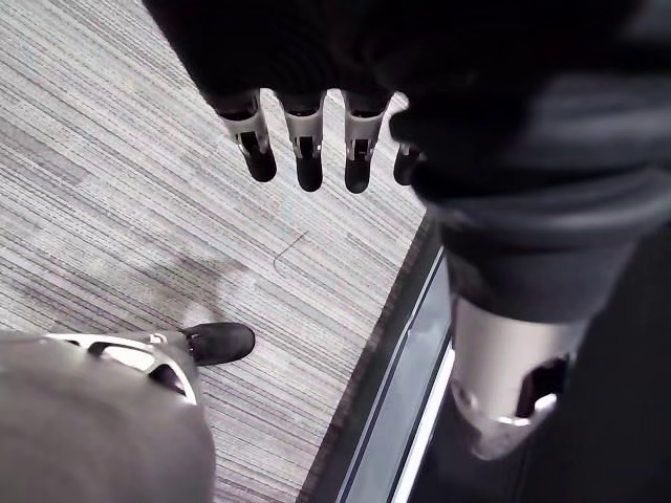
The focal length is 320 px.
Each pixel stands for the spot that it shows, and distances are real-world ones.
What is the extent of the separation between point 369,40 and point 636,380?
734mm

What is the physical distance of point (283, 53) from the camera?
0.250 feet

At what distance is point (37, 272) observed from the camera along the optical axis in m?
0.463

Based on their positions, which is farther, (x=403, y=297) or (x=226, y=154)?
(x=403, y=297)

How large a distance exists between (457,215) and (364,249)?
2.023 feet

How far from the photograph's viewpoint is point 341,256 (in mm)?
660

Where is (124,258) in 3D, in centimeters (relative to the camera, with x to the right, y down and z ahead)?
(-35.2, -0.4, 50.8)

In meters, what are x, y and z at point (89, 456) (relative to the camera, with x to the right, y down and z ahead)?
(-0.112, 0.086, 0.138)

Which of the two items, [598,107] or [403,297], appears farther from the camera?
[403,297]

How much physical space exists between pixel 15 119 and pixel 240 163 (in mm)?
330

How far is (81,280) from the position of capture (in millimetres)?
482

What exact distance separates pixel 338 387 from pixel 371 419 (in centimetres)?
13.3

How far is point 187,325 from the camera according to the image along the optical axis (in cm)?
52.7

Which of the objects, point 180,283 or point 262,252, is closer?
point 180,283

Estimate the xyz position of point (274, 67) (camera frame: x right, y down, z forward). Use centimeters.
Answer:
(-1.8, -4.9, 8.0)

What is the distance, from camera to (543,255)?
64 mm

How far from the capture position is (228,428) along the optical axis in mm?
523

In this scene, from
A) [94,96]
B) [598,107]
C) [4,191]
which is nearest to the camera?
[598,107]

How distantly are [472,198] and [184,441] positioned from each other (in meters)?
0.217

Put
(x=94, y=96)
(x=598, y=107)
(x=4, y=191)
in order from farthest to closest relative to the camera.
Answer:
1. (x=94, y=96)
2. (x=4, y=191)
3. (x=598, y=107)

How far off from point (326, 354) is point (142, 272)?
347 millimetres

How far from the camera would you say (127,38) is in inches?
21.66

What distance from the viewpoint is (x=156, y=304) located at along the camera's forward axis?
1.693 feet
